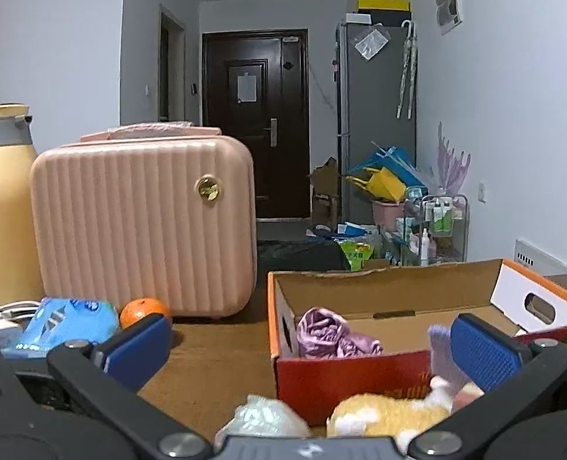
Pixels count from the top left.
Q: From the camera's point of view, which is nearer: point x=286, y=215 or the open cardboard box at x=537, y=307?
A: the open cardboard box at x=537, y=307
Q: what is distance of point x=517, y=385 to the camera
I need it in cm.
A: ~7.4cm
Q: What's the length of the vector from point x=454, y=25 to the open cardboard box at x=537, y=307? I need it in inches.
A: ~80.9in
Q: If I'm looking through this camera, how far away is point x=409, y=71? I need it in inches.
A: ~114.6in
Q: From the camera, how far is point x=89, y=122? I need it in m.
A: ~2.613m
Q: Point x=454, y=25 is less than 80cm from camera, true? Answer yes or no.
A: no
